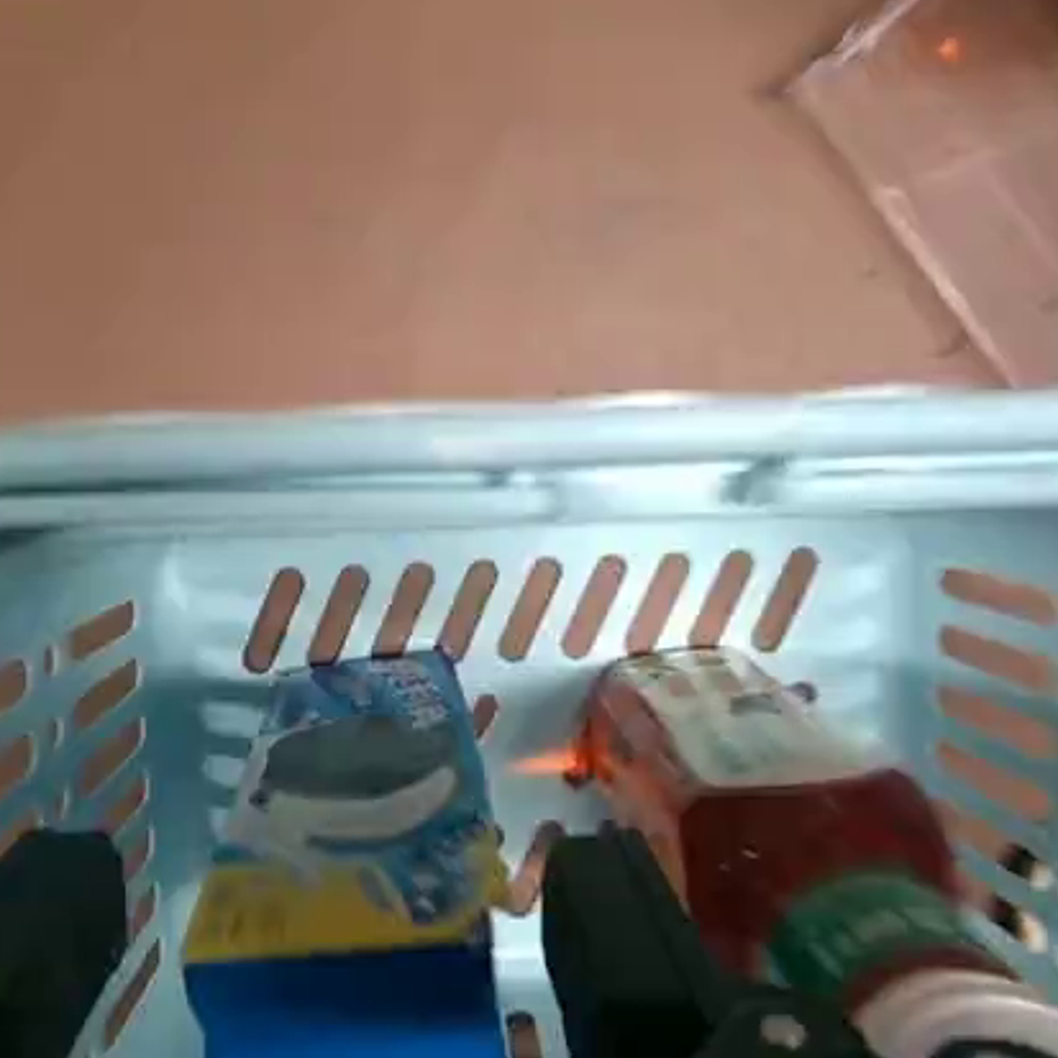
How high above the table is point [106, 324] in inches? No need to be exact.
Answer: ~0 inches.
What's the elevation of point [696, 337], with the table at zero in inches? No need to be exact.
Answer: ~0 inches.
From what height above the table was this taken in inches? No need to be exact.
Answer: ~13 inches.
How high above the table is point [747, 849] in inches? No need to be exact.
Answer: ~5 inches.
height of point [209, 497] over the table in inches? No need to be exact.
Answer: ~7 inches.
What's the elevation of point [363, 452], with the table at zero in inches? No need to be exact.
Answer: ~7 inches.
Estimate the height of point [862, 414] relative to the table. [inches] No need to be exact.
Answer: ~7 inches.
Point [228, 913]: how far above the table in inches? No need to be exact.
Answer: ~6 inches.
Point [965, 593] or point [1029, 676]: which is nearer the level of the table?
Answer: Point [965, 593].
